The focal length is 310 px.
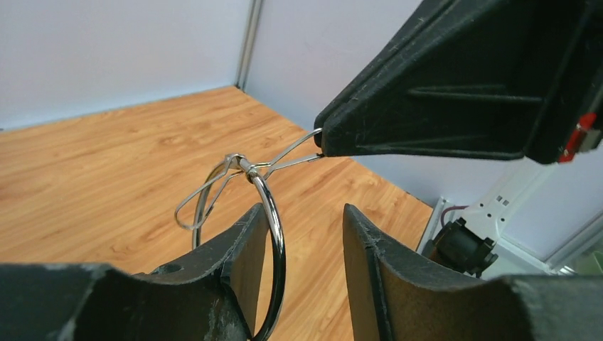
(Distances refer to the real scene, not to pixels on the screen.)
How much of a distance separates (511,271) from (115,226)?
801mm

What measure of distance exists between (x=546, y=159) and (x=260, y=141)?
0.699 metres

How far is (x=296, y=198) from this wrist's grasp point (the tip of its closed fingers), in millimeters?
501

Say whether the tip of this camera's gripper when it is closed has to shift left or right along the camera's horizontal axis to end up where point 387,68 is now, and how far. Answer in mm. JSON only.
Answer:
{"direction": "right", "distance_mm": 30}

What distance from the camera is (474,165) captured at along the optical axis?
0.763m

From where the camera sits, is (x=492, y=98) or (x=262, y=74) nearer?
(x=492, y=98)

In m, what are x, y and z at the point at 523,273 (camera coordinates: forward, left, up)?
(0.698, -0.497, -0.229)

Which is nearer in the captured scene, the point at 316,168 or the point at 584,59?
the point at 584,59

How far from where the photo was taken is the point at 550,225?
72.2 centimetres

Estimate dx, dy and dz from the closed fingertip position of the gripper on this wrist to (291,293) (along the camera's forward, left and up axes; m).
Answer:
(0.319, 0.023, -0.165)

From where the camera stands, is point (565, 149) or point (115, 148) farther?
point (115, 148)

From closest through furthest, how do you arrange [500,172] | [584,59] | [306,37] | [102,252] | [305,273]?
[584,59], [102,252], [305,273], [500,172], [306,37]

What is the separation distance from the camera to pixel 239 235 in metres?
0.100

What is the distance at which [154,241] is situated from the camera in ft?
1.521

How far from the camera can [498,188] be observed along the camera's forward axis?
45.3cm

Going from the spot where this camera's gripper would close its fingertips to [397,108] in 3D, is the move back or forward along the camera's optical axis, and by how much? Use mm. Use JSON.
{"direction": "back", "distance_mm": 40}

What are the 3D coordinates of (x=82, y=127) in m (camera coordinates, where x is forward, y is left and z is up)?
(0.611, 0.452, 0.093)

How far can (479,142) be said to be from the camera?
123 mm

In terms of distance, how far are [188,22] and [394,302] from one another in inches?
33.83

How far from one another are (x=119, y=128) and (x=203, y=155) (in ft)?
0.601

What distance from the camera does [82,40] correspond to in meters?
0.587

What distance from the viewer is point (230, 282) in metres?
0.073

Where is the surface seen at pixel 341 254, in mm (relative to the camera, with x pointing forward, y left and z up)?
(564, -64, -149)

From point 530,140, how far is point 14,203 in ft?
1.983

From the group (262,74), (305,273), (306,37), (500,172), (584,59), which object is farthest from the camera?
(262,74)

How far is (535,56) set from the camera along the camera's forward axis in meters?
0.106

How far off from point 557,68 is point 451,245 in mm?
449
